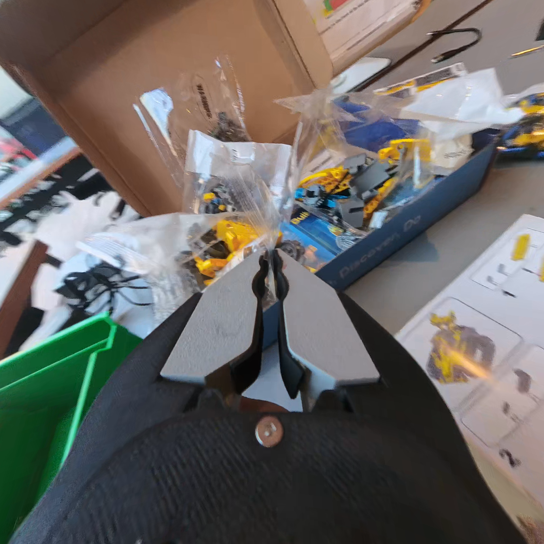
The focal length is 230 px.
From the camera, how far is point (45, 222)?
311.2 cm

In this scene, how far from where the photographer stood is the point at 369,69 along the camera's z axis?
47.6cm

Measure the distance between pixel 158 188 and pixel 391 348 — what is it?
356 millimetres

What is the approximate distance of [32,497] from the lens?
0.758ft

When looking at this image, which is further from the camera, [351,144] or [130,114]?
[130,114]

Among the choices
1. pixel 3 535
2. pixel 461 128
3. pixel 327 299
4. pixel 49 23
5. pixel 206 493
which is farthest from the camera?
pixel 49 23

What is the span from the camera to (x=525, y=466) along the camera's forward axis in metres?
0.123

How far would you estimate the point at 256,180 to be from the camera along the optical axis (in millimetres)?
229

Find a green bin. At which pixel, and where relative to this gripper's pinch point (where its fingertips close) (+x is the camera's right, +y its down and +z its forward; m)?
(59, 382), offset (-0.220, 0.130, 0.084)

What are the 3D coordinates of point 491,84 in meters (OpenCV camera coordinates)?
(0.133, -0.114, 0.139)

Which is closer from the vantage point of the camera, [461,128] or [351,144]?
[461,128]

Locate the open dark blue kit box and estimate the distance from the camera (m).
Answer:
(412, 235), 0.223 m

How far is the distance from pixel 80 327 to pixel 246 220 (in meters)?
0.169

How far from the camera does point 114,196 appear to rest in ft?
8.769

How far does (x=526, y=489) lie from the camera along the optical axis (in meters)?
0.120

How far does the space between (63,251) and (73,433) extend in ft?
10.085

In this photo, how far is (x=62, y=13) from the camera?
25.4 cm

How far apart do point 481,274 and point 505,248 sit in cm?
3.4

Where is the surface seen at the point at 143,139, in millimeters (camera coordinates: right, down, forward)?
(-176, -182, 313)
